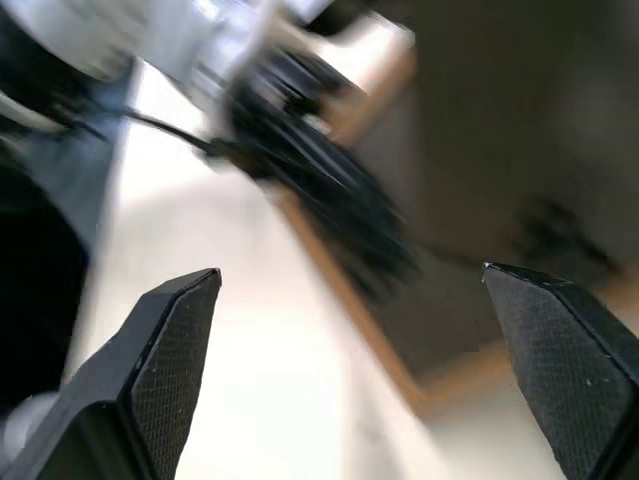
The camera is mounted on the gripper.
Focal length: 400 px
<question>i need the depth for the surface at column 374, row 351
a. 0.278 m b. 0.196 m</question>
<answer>b</answer>
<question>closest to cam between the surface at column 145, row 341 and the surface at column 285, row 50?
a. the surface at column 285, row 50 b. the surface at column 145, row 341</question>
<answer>b</answer>
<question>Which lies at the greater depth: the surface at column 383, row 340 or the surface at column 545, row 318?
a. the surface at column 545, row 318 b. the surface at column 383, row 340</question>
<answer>b</answer>
